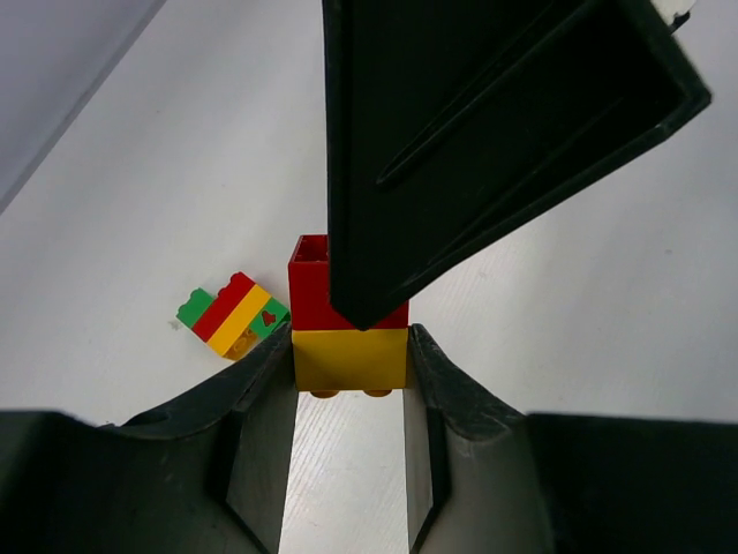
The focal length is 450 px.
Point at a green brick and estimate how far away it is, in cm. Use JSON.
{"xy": [190, 312], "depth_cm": 37.6}
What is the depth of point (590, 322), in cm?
35.3
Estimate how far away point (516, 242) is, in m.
0.381
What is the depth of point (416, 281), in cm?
10.0
